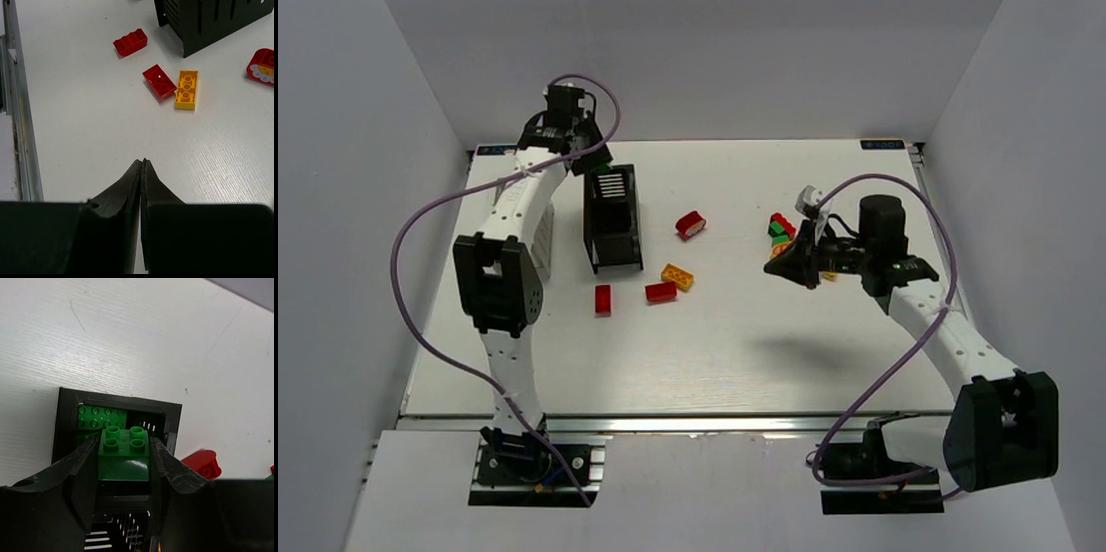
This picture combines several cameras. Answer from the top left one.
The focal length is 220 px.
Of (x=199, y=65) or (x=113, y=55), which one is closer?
(x=199, y=65)

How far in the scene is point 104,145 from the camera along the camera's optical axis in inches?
15.06

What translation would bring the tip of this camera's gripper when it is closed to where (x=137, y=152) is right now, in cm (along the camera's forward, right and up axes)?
(21.3, -0.2, -0.7)

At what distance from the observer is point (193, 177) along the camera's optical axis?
324 mm

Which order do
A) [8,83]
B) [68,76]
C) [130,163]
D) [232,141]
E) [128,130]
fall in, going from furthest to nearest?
1. [8,83]
2. [68,76]
3. [128,130]
4. [130,163]
5. [232,141]

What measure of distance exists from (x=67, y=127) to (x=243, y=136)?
0.303m

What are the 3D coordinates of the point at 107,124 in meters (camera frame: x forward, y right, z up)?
(0.397, -0.051, 0.021)

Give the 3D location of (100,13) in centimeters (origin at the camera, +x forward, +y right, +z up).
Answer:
(52.2, -8.3, 28.5)

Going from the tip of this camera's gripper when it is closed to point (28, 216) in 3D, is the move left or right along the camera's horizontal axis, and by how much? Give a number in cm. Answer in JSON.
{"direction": "left", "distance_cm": 2.0}

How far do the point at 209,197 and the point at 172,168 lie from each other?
68 millimetres

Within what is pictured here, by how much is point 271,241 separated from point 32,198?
16.58 inches

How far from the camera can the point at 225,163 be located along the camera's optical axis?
31.9 centimetres

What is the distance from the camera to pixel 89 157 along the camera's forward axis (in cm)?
38.0

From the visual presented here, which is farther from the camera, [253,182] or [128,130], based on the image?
[128,130]

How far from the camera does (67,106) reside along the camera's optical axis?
1.429 ft

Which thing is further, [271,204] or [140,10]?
[140,10]

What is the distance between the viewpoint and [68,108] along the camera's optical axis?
434 millimetres

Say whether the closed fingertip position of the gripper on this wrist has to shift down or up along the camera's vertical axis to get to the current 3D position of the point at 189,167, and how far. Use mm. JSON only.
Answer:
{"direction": "down", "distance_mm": 26}

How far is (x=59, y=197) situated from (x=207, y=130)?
0.853 ft

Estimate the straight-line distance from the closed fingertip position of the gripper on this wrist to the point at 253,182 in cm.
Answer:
22.4

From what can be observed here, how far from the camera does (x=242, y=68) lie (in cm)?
37.4

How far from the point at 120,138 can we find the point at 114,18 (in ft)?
0.961

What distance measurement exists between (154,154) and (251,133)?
15.2 cm

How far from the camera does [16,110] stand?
0.483m

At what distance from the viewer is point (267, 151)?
31.1cm

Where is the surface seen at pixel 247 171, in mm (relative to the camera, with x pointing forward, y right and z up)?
(308, 157, -49)

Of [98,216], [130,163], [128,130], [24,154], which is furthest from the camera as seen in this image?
[24,154]
